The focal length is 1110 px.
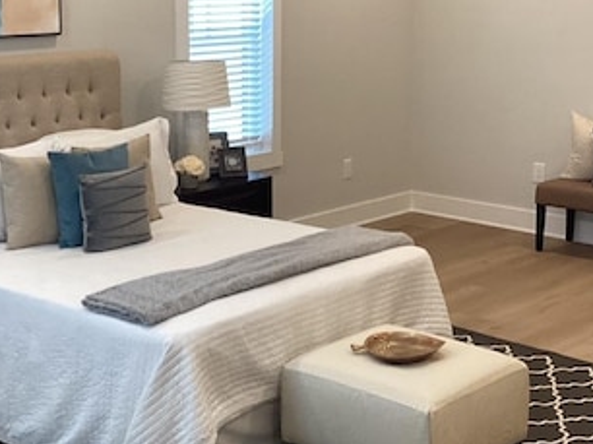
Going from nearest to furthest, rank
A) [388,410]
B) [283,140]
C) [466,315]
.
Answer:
[388,410]
[466,315]
[283,140]

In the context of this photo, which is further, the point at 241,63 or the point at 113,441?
the point at 241,63

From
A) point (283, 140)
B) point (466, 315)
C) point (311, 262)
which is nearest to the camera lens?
point (311, 262)

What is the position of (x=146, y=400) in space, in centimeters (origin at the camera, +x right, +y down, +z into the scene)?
(-45, 54, 336)

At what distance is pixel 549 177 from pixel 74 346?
13.8ft

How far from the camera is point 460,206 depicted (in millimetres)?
7519

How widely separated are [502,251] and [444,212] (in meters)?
0.95

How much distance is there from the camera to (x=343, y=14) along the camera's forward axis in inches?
272

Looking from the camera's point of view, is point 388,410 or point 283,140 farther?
point 283,140

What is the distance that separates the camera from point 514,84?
7.10m

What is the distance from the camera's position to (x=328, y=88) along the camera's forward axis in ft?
22.6

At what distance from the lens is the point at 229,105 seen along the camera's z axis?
19.1 feet

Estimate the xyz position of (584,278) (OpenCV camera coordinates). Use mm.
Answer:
(1551, 296, 6168)

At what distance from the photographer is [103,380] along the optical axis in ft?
11.5

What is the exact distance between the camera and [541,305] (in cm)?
568

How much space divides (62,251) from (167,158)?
984mm

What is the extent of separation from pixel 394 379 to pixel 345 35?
3.94 metres

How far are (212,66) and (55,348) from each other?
7.56ft

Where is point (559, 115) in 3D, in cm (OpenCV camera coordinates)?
(161, -66, 693)

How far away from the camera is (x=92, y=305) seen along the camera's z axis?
11.7ft

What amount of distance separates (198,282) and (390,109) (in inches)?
155

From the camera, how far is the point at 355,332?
13.2 ft

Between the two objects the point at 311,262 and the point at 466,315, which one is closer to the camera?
the point at 311,262
